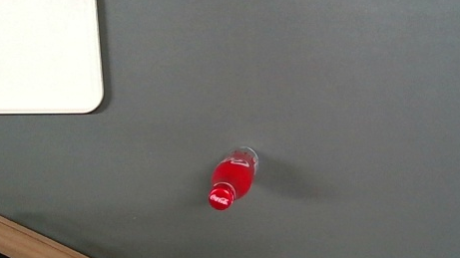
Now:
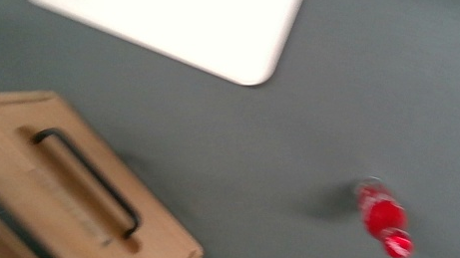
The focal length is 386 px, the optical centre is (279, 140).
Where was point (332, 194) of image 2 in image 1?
[209, 177]
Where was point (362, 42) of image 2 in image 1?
[169, 32]
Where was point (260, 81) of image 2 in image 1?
[99, 102]
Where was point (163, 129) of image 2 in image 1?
[39, 181]
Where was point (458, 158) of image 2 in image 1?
[304, 99]
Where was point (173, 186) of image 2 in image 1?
[71, 227]
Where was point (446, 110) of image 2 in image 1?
[271, 59]
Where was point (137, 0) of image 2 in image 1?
out of view
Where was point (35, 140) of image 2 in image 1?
out of view
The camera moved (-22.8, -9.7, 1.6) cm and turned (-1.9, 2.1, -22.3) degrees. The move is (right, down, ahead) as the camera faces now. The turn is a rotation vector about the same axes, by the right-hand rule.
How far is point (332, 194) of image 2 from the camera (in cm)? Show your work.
Same point in image 1: (209, 177)
Lens distortion: small
Without the rotation = (209, 177) rotated by (1.9, -2.1, 22.3) degrees = (188, 132)
Disparity in x = 188 - 332 = -144 px
Pixels from centre = 188 - 279 = -91 px
Depth = (focal length * move right - pixels from centre * move ahead) / disparity = (386 * (-22.8) - (-91) * 1.6) / (-144) = (-8800.8 - (-145.6)) / (-144) = -8655.2 / (-144) = 60.1 cm
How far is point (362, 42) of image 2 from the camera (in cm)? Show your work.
Same point in image 1: (169, 32)
Lens distortion: small
Without the rotation = (169, 32) rotated by (1.9, -2.1, 22.3) degrees = (206, -20)
Disparity in x = 206 - 362 = -156 px
Pixels from centre = 206 - 279 = -73 px
Depth = (focal length * move right - pixels from centre * move ahead) / disparity = (386 * (-22.8) - (-73) * 1.6) / (-156) = (-8800.8 - (-116.8)) / (-156) = -8684 / (-156) = 55.7 cm
